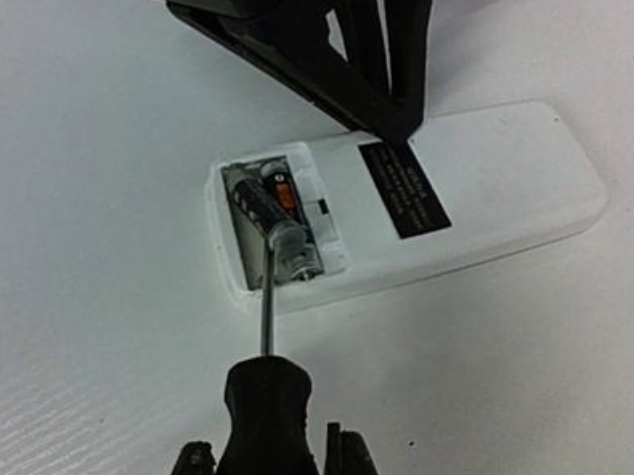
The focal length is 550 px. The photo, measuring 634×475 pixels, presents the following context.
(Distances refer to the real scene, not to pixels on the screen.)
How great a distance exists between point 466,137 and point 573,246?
0.056 meters

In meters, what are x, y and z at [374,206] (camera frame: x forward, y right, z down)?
(0.166, 0.017, -0.009)

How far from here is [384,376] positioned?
159 mm

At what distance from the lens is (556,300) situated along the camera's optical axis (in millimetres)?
173

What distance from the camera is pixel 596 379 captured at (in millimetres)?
160

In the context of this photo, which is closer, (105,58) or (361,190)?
(361,190)

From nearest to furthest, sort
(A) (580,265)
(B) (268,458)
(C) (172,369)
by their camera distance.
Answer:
(B) (268,458)
(C) (172,369)
(A) (580,265)

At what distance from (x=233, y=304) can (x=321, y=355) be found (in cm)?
3.1

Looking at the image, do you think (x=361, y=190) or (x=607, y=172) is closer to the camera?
(x=361, y=190)

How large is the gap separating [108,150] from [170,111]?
0.094ft

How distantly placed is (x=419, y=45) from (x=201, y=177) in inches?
3.37

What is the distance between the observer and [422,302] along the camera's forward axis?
0.171 m

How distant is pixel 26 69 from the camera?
8.21 inches

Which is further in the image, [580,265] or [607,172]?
[607,172]

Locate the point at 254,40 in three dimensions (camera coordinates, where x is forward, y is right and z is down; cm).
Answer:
(11.7, -1.4, -4.4)

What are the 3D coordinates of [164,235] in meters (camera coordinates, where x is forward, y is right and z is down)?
(0.176, -0.050, 0.000)

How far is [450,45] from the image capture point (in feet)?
0.750

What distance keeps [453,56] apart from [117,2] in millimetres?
157

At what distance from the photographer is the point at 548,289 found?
175 mm

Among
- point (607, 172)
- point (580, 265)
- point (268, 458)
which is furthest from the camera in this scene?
point (607, 172)

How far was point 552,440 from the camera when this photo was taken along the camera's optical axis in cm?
15.1

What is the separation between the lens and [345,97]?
143 millimetres

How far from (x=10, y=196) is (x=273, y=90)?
4.25 inches
